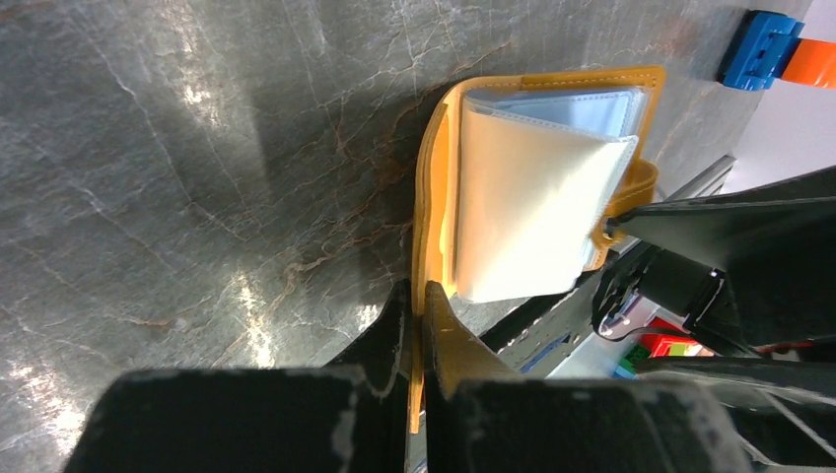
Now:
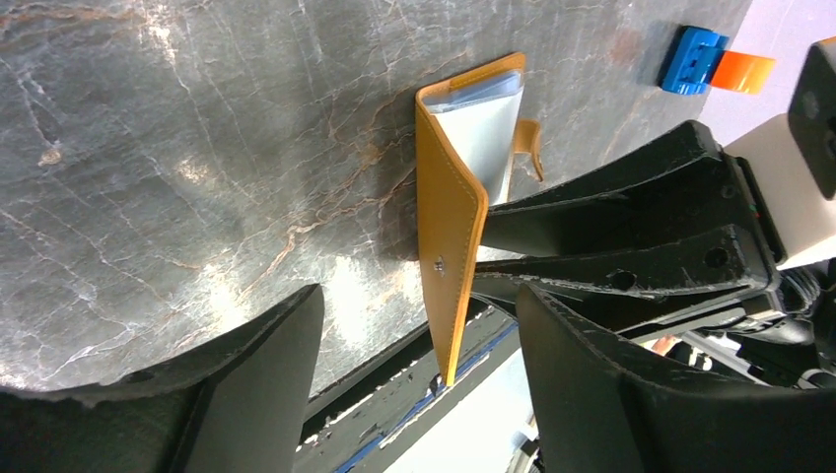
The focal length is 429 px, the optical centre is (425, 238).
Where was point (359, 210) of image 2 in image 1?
[376, 239]
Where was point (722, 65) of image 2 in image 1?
[796, 56]
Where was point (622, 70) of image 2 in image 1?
[682, 63]
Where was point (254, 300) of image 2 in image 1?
[245, 354]
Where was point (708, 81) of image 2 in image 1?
[778, 74]
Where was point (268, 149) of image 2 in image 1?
[255, 170]
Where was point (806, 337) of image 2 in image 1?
out of view
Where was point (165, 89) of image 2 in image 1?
[97, 94]
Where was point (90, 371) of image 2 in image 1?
[18, 465]
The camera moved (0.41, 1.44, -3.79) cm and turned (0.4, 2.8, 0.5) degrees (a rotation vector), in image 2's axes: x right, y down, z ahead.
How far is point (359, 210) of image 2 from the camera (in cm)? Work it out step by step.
In image 1: (376, 239)
Lens distortion: small
Without the rotation = (376, 239) rotated by (-0.4, -2.8, -0.5) degrees = (355, 243)
Disparity in y = 243 − 210 = 33 px
Pixels from centre = 243 − 238 = 5 px
Depth = (focal length × move down − pixels from centre × move ahead) / disparity = (429 × 1.44 − 5 × (-3.79)) / 33 = (617.76 − (-18.95)) / 33 = 636.71 / 33 = 19.3 cm
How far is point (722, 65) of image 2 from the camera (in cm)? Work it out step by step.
In image 1: (796, 56)
Lens distortion: small
Without the rotation = (796, 56) rotated by (-0.4, -2.8, -0.5) degrees = (758, 64)
Disparity in x = 758 − 722 = 36 px
Pixels from centre = 758 − 425 = 333 px
Depth = (focal length × move right − pixels from centre × move ahead) / disparity = (429 × 0.41 − 333 × (-3.79)) / 36 = (175.89 − (-1262.07)) / 36 = 1437.96 / 36 = 39.9 cm
